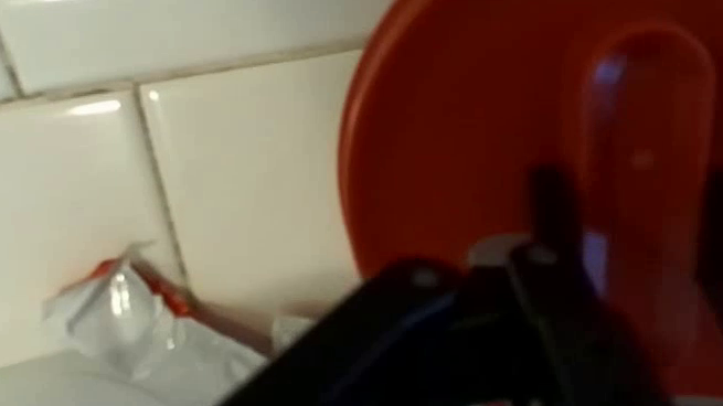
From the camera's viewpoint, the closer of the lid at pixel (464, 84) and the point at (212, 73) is the lid at pixel (464, 84).
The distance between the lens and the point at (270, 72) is 22.4 cm.
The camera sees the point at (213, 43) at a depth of 22.3 cm.
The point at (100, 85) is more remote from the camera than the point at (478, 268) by 9.7 cm.
